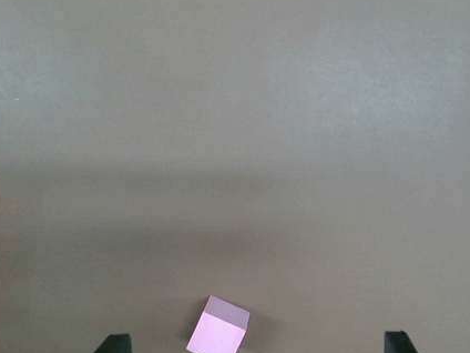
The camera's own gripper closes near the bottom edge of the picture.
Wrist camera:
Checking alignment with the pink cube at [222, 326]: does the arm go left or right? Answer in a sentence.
The answer is left.
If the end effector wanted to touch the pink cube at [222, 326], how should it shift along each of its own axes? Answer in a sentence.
You'd move 72 mm to the left, 179 mm down and 388 mm forward.
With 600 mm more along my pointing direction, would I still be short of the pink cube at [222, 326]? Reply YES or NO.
NO
